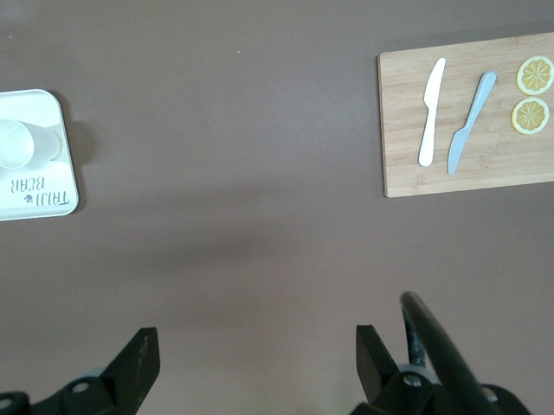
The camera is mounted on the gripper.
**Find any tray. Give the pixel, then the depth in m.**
(x=43, y=203), 0.610 meters

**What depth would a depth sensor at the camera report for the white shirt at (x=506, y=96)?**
White shirt not found

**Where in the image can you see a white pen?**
Not in the image

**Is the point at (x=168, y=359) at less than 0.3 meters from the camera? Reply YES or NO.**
NO

